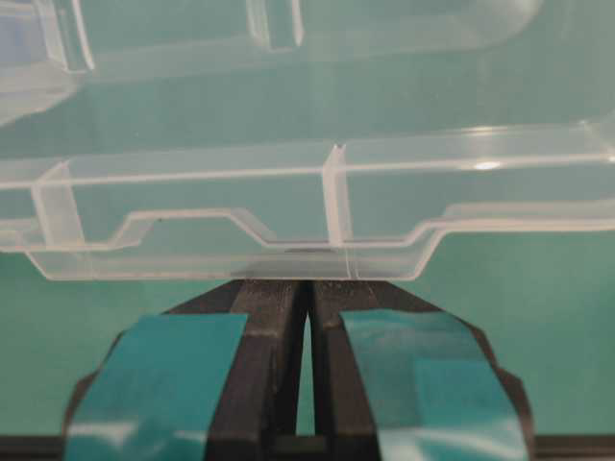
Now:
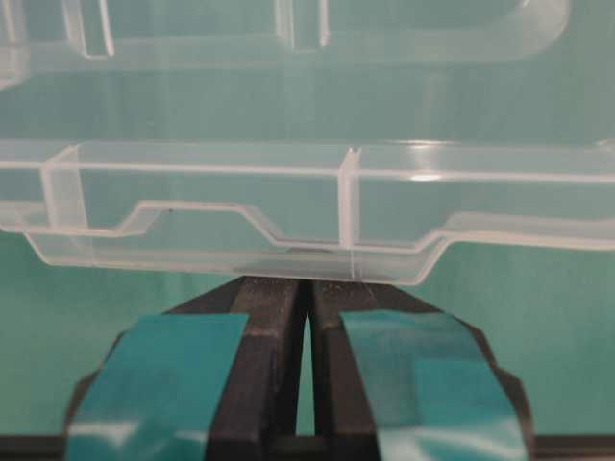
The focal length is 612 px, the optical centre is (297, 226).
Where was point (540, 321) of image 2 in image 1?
[550, 288]
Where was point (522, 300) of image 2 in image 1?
[532, 270]
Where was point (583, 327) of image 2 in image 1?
[589, 291]
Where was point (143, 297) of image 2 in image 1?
[186, 289]
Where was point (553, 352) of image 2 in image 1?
[563, 316]
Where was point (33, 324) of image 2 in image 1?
[84, 321]
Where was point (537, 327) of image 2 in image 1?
[548, 294]
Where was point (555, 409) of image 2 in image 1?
[568, 368]
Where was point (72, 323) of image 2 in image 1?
[121, 317]
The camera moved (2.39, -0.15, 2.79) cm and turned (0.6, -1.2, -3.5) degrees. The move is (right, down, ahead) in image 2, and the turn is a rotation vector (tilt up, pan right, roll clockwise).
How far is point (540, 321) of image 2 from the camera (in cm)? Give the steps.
Match in image 1: (550, 288)
Lens distortion: small
Without the rotation = (550, 288) rotated by (-0.6, 1.2, 3.5) degrees = (561, 311)
Shift in x = 561 - 540 = 21 px
Pixels from centre = 561 - 297 = 264 px
Depth = (focal length × move right - pixels from centre × move ahead) / shift = (612 × 2.39 - 264 × 2.79) / 21 = (1462.68 - 736.56) / 21 = 726.12 / 21 = 34.6 cm
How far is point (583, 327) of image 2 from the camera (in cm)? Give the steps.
Match in image 1: (589, 291)
Lens distortion: small
Without the rotation = (589, 291) rotated by (-0.6, 1.2, 3.5) degrees = (601, 317)
Shift in x = 601 - 583 = 18 px
Pixels from centre = 601 - 297 = 304 px
Depth = (focal length × move right - pixels from centre × move ahead) / shift = (612 × 2.39 - 304 × 2.79) / 18 = (1462.68 - 848.16) / 18 = 614.52 / 18 = 34.1 cm
